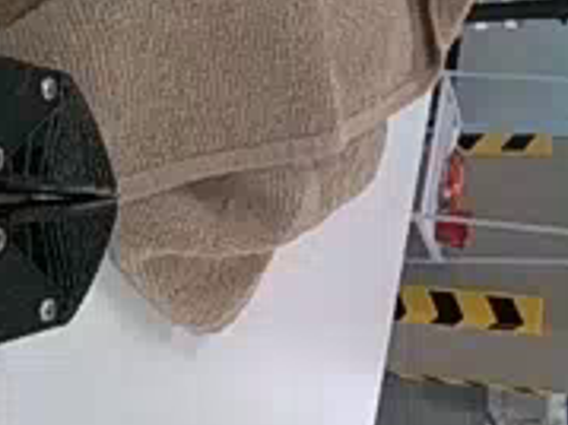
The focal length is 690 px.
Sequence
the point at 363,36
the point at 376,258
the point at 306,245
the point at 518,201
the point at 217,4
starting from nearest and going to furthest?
the point at 217,4, the point at 363,36, the point at 306,245, the point at 376,258, the point at 518,201

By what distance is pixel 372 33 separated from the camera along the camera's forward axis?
0.919 feet

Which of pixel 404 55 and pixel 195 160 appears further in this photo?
pixel 404 55

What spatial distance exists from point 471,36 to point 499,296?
3.760ft

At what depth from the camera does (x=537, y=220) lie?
2.211m

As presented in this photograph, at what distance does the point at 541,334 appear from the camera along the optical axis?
6.946 ft

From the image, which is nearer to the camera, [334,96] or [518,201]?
[334,96]

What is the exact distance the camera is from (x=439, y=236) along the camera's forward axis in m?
2.111

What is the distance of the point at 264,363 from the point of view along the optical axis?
1.278 feet

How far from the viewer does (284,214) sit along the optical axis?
0.264 m

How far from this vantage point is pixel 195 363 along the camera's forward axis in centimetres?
32.7

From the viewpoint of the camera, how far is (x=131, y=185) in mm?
239

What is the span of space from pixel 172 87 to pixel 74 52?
0.117ft

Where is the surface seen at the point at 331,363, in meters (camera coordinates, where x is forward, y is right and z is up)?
(0.476, 0.034, -0.103)

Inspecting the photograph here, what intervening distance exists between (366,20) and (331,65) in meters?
0.035

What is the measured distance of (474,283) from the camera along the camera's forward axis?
2.172 metres

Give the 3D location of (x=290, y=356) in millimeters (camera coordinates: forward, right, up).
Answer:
(421, 5, -87)

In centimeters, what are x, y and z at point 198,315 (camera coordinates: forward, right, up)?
(28.6, -3.4, -4.2)

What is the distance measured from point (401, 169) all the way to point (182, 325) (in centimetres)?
36.7

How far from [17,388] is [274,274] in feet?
0.602

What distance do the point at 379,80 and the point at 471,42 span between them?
258.9 cm

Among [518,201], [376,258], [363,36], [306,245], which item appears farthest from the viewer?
[518,201]
